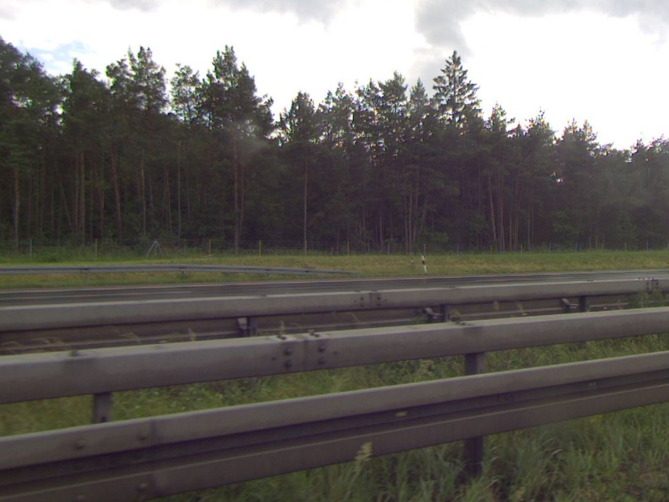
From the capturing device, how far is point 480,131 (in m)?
57.1

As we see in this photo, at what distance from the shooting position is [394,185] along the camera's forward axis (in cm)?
6098

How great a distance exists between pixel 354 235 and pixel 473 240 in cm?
1263

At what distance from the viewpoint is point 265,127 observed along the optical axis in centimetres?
4884

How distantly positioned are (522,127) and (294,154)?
24.8 metres

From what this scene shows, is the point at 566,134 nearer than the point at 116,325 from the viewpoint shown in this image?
No

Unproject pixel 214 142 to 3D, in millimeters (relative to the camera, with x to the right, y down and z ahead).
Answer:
(-9256, -8266, 50885)

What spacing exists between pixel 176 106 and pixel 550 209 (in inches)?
1501

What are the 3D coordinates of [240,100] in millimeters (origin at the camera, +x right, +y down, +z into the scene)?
(-6816, -10649, 47268)

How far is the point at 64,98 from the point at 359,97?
24303mm

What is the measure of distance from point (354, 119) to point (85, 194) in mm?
21903

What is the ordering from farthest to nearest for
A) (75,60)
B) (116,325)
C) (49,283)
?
(75,60) > (116,325) > (49,283)

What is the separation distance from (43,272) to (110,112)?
4510cm

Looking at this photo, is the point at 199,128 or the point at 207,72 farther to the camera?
the point at 199,128

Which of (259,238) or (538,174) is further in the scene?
(538,174)

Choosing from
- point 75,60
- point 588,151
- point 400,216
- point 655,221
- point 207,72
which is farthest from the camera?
point 655,221

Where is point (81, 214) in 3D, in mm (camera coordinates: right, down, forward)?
(-16666, -2399, 44133)

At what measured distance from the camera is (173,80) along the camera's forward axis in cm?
5051

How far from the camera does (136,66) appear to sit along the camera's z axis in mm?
49315

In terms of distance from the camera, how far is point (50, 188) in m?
47.6

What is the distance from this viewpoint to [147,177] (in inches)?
1989

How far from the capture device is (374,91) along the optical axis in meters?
54.8

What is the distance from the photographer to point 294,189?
51539 millimetres
